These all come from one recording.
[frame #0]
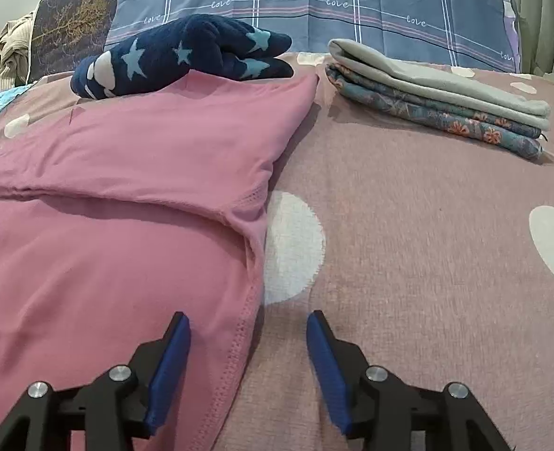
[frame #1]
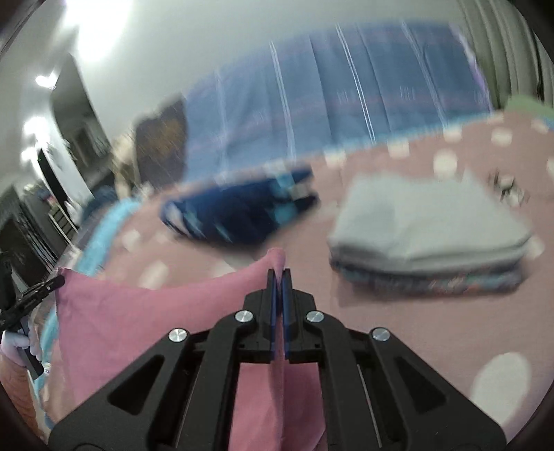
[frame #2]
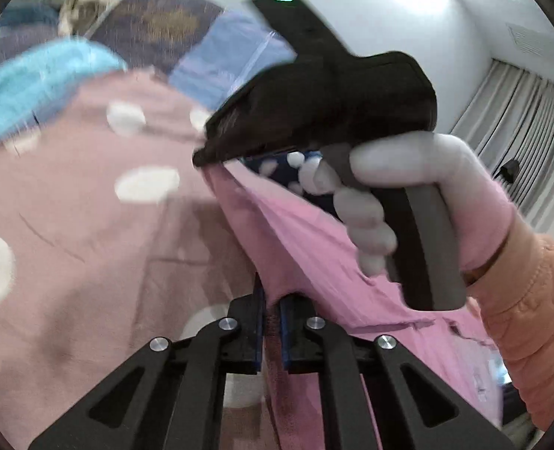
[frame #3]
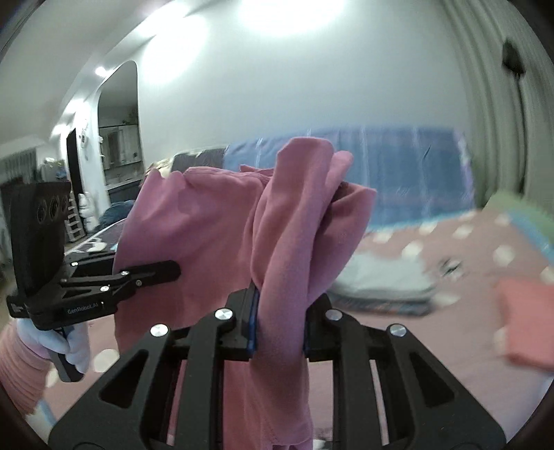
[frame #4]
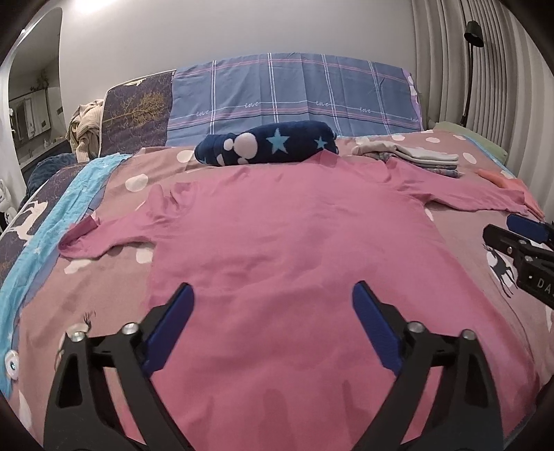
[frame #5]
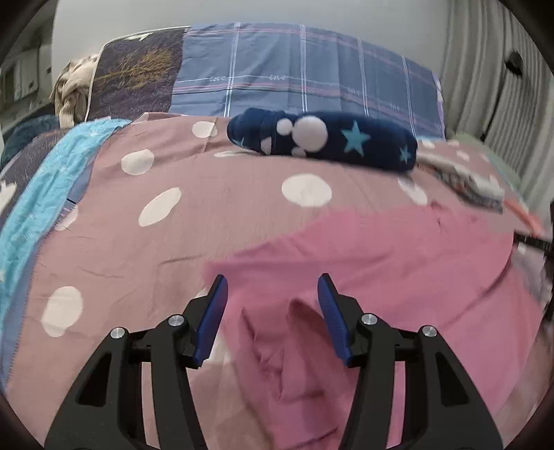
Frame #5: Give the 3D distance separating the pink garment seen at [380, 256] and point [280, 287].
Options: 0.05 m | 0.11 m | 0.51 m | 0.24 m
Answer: 0.11 m
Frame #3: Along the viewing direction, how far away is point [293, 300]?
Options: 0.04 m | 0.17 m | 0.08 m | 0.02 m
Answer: 0.08 m
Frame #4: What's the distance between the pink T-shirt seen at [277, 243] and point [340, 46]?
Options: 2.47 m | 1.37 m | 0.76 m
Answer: 1.37 m
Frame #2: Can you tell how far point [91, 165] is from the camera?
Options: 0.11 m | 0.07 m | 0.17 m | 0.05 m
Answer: 0.17 m
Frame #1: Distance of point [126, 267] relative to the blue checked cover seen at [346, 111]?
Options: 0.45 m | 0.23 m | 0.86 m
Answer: 0.86 m
